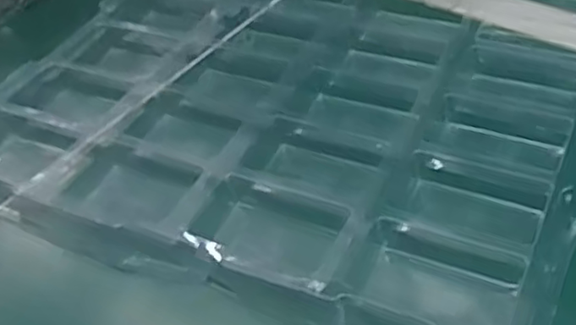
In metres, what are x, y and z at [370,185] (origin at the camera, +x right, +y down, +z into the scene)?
(0.052, 0.014, 0.396)

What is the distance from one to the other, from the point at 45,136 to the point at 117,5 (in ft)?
0.450

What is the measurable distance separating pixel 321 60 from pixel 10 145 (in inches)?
9.24

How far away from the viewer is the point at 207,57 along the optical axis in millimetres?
526

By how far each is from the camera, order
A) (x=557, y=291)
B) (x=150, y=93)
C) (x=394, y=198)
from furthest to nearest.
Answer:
(x=150, y=93) → (x=394, y=198) → (x=557, y=291)

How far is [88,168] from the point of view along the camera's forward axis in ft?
1.514

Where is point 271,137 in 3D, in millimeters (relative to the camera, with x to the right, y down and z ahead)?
(-10, -17, 434)

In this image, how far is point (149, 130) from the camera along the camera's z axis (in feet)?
1.576

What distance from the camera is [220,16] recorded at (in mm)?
551

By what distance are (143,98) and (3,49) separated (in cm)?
20.0

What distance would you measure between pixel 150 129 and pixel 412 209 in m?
0.205

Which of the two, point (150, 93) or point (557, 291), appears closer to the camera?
point (557, 291)

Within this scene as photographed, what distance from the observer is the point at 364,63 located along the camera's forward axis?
49.0cm

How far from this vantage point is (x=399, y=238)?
36.5cm

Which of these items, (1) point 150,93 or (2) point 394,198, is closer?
(2) point 394,198

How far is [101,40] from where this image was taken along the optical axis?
1.869 ft

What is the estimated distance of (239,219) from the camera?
404mm

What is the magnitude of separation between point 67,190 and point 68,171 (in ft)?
0.049

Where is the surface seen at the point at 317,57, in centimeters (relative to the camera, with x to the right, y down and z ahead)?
(2.4, -7.9, 48.6)

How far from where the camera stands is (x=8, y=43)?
61.9 centimetres

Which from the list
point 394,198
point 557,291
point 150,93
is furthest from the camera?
point 150,93

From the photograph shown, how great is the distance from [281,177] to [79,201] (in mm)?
134
